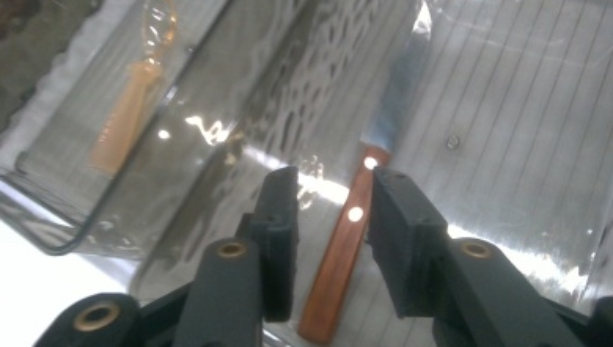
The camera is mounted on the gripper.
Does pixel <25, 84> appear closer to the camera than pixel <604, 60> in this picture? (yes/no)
No.
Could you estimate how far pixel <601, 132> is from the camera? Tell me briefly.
That's 17.3 centimetres.
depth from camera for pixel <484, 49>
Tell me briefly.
Roughly 19.9 centimetres from the viewpoint.
